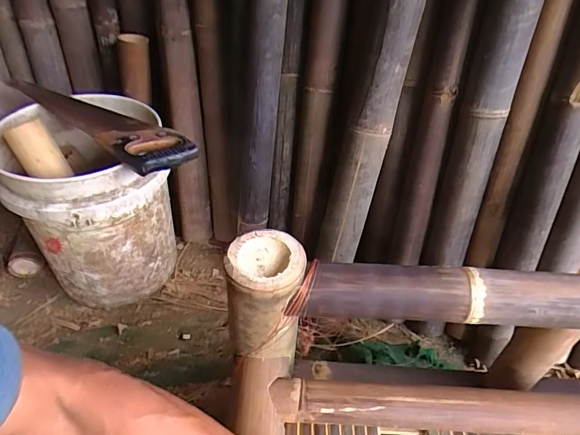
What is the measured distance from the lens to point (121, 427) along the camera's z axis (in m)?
0.312

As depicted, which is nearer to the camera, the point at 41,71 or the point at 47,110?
the point at 47,110

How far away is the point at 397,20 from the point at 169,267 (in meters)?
0.700

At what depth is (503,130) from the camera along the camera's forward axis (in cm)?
71.4

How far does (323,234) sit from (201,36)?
1.508 feet

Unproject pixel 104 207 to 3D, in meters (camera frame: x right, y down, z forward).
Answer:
(-0.315, -0.017, 0.710)

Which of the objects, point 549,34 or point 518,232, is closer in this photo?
point 549,34

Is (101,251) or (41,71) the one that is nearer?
(101,251)

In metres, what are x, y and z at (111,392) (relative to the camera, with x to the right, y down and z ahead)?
(-0.134, 0.131, 0.317)

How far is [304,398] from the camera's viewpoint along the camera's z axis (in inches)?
18.58

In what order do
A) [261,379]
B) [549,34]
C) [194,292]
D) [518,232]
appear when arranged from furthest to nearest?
[194,292], [518,232], [549,34], [261,379]

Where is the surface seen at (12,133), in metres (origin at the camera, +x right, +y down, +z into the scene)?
(-0.454, -0.138, 0.684)

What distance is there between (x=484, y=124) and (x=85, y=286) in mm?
823

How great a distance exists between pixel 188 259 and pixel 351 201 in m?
0.460

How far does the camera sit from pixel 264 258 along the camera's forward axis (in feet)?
1.398

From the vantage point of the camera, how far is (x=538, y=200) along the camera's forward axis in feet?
2.271

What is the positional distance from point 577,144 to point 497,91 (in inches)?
6.31

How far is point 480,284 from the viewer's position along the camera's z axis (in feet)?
1.406

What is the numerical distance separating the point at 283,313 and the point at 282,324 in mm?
20

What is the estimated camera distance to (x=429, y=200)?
0.794 meters

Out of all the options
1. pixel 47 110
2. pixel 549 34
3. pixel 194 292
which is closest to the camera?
pixel 549 34

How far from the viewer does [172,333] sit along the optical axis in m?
0.869

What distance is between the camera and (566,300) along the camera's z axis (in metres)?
0.427
